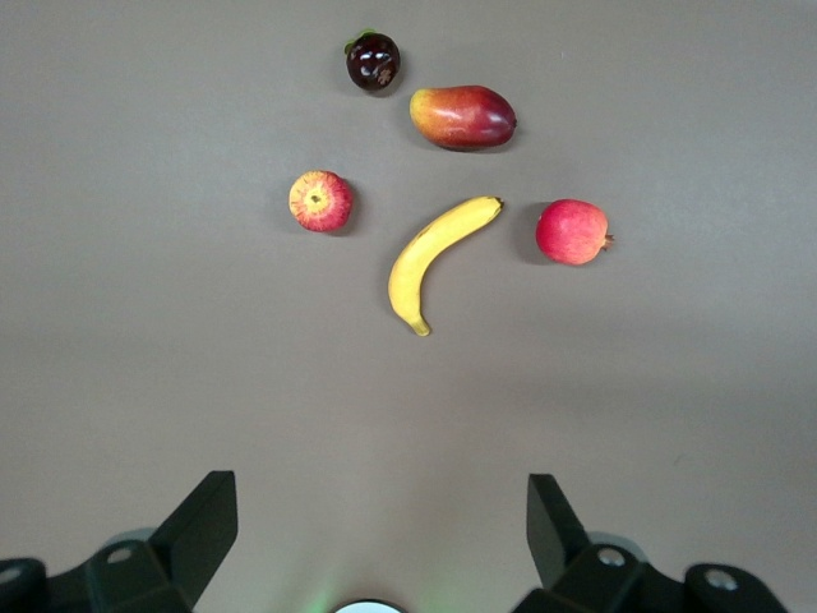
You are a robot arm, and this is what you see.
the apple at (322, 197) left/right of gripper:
Left.
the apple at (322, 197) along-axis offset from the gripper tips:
40.6 centimeters.
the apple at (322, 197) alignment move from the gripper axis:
Left 9.2 centimeters / up 15.6 centimeters.
